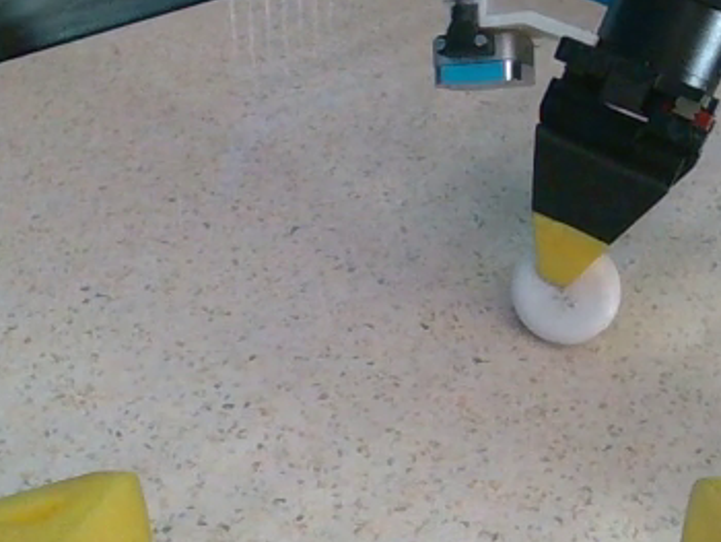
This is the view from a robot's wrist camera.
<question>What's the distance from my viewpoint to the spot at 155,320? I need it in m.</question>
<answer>~0.383 metres</answer>
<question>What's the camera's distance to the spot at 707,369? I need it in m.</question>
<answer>~0.362 metres</answer>
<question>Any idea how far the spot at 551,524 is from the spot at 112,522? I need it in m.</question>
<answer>~0.249 metres</answer>
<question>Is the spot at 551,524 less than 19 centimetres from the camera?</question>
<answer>No</answer>
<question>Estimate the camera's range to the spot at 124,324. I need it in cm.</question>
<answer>~38.1 centimetres</answer>
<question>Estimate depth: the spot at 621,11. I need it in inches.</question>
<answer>~12.7 inches</answer>
